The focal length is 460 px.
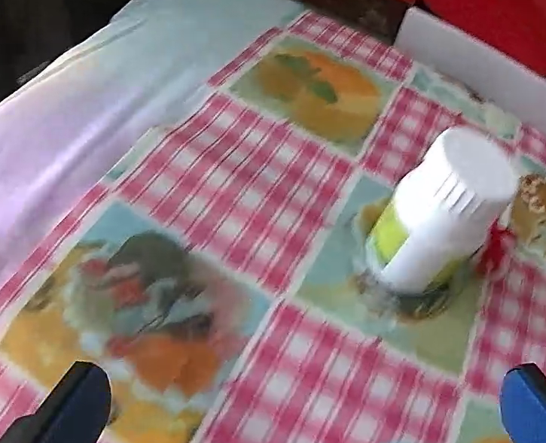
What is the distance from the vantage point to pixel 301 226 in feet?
0.966

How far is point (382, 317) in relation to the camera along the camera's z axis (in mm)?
268

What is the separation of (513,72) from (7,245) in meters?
0.490

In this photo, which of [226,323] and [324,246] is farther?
[324,246]

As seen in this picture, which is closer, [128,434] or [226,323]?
[128,434]

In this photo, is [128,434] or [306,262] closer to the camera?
[128,434]

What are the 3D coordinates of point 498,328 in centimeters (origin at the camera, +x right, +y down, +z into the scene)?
(15.0, 7.1, 27.6)

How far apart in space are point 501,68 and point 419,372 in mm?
356

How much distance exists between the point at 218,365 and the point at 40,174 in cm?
16.7

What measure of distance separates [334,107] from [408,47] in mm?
187

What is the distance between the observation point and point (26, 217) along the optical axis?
0.832 feet

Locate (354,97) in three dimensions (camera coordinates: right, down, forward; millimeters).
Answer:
(68, -105, 376)

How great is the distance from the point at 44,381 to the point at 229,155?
188mm

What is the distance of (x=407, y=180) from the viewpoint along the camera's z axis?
24.5 cm

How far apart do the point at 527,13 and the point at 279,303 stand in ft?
1.294

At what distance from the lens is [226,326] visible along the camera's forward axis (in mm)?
247

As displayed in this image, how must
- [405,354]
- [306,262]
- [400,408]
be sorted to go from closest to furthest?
[400,408] < [405,354] < [306,262]

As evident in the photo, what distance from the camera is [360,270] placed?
0.939 ft

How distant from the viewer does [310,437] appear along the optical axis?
0.723 feet

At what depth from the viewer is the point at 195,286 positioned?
255 mm

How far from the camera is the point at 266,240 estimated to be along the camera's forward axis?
0.929ft

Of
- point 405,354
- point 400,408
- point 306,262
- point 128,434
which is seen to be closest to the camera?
point 128,434

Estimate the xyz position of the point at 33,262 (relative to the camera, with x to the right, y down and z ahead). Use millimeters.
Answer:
(-137, 22, 238)
